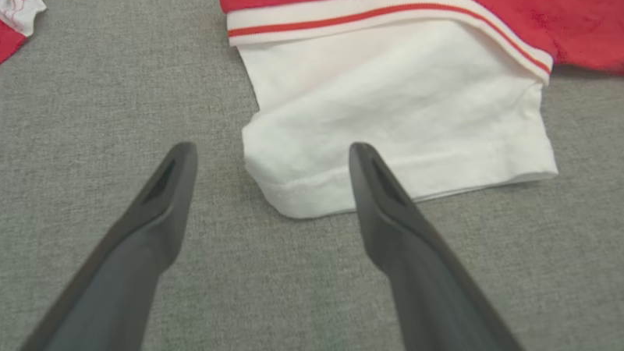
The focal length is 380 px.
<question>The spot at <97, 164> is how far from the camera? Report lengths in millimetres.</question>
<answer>Depth: 154mm.</answer>
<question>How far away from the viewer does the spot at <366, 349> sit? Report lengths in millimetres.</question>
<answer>The depth is 147mm.</answer>
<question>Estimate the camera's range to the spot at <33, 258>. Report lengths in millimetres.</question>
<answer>Approximately 135mm.</answer>
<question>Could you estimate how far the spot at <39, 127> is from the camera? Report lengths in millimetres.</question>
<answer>Maybe 157mm.</answer>
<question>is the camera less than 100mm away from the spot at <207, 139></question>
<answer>No</answer>
